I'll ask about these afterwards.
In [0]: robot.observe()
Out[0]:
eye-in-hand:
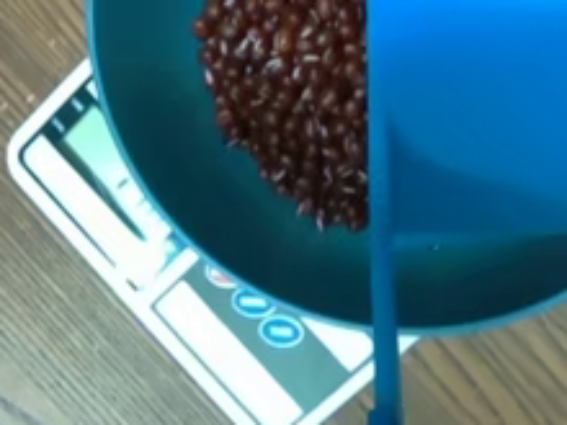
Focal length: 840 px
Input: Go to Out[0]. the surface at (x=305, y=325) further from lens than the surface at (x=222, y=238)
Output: yes
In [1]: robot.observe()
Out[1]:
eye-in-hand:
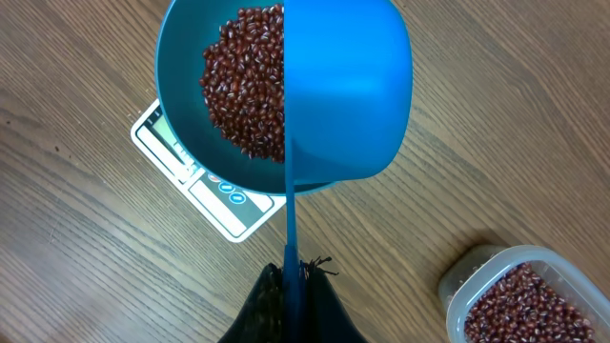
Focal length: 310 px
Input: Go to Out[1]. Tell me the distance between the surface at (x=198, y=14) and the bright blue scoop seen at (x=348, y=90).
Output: about 17 centimetres
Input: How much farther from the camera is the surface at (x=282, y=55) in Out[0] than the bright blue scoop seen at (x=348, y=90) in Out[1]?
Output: 16 centimetres
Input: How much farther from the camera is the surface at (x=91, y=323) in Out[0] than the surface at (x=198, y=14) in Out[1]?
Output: 11 centimetres
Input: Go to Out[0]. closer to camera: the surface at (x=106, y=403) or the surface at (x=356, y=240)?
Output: the surface at (x=356, y=240)
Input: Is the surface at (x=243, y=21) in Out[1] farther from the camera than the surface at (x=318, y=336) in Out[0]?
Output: no
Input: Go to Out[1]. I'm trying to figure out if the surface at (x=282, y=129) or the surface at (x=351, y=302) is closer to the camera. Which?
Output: the surface at (x=282, y=129)
